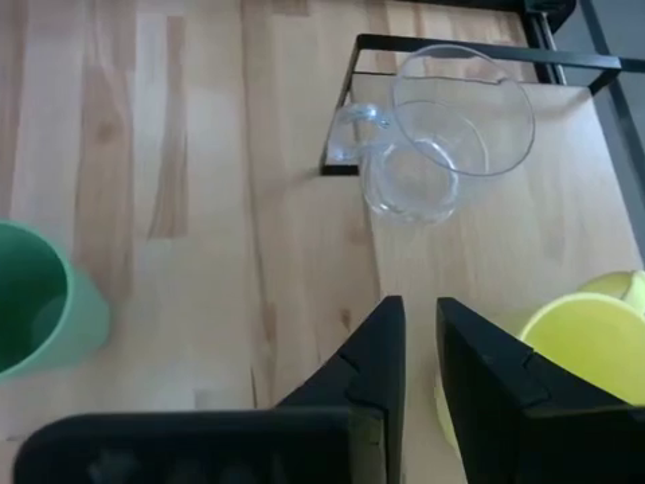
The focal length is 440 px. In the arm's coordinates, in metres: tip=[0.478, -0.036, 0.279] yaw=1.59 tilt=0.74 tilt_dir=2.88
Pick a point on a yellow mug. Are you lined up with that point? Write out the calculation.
Yellow mug: at (593, 334)
Where the gripper would land if lowered straight down: (320, 372)
Error right in the picture ~ 0.099 m
Error up in the picture ~ 0.007 m
Picture right, in the arm's axes = (cos(yaw), sin(yaw)) = (cos(1.59), sin(1.59)) = (-0.019, 1.000)
Picture up, in the arm's axes = (-sin(yaw), cos(yaw)) = (-1.000, -0.019)
Move = error right * picture right + error up * picture up = 0.099 * (-0.019, 1.000) + 0.007 * (-1.000, -0.019) = (-0.009, 0.099) m
New position = tip + move = (0.478, -0.036) + (-0.009, 0.099) = (0.469, 0.063) m
Distance to move = sqrt((-0.009)**2 + 0.099**2) = 0.099 m
Lined up (within 0.02 m)? 0.099 >= 0.02, so no
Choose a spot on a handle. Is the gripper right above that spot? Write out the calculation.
Handle: at (630, 284)
Where the gripper would land if lowered straight down: (320, 372)
Error right in the picture ~ 0.119 m
Error up in the picture ~ 0.029 m
Picture right, in the arm's axes = (cos(yaw), sin(yaw)) = (cos(1.59), sin(1.59)) = (-0.019, 1.000)
Picture up, in the arm's axes = (-sin(yaw), cos(yaw)) = (-1.000, -0.019)
Move = error right * picture right + error up * picture up = 0.119 * (-0.019, 1.000) + 0.029 * (-1.000, -0.019) = (-0.031, 0.118) m
New position = tip + move = (0.478, -0.036) + (-0.031, 0.118) = (0.447, 0.082) m
Distance to move = sqrt((-0.031)**2 + 0.118**2) = 0.122 m
Lined up (within 0.02 m)? 0.122 >= 0.02, so no
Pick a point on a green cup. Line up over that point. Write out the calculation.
Green cup: at (34, 307)
Where the gripper would land if lowered straight down: (320, 372)
Error right in the picture ~ -0.216 m
Error up in the picture ~ 0.043 m
Picture right, in the arm's axes = (cos(yaw), sin(yaw)) = (cos(1.59), sin(1.59)) = (-0.019, 1.000)
Picture up, in the arm's axes = (-sin(yaw), cos(yaw)) = (-1.000, -0.019)
Move = error right * picture right + error up * picture up = -0.216 * (-0.019, 1.000) + 0.043 * (-1.000, -0.019) = (-0.039, -0.217) m
New position = tip + move = (0.478, -0.036) + (-0.039, -0.217) = (0.439, -0.253) m
Distance to move = sqrt((-0.039)**2 + (-0.217)**2) = 0.220 m
Already lined up (within 0.02 m)? 0.220 >= 0.02, so no
